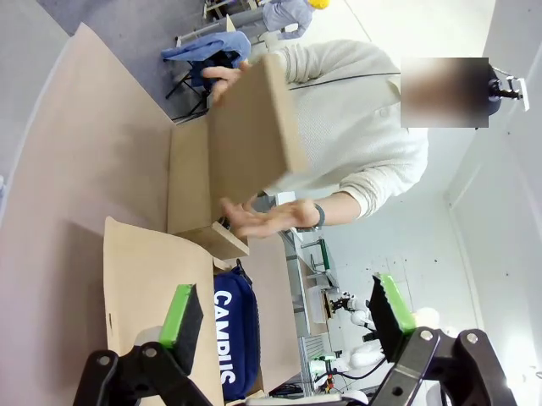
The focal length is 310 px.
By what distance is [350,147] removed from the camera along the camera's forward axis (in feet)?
2.68

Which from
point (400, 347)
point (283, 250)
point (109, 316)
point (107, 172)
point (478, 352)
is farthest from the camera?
point (283, 250)

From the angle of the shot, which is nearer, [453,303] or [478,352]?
[478,352]

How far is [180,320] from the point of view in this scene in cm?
10.8

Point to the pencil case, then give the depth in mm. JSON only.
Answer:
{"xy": [233, 339], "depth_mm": 453}

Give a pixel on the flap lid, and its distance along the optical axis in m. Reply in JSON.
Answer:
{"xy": [153, 296], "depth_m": 0.315}

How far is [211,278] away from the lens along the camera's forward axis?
0.44 m

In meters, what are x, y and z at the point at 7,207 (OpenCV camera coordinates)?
(-0.258, 0.000, 0.221)

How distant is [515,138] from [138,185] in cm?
346.0

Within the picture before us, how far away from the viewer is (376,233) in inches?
160.51

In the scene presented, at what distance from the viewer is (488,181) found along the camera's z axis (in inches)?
120.47

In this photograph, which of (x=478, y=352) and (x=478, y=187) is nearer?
(x=478, y=352)

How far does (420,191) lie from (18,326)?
4.53m

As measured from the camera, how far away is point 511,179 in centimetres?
258.4

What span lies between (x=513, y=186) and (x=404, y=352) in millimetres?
3589

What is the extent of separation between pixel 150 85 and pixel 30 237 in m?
1.96

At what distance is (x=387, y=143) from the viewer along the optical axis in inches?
30.71

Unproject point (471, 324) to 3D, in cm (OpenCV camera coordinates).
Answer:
(257.2, 150.1, 315.1)

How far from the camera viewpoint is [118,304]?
269 millimetres
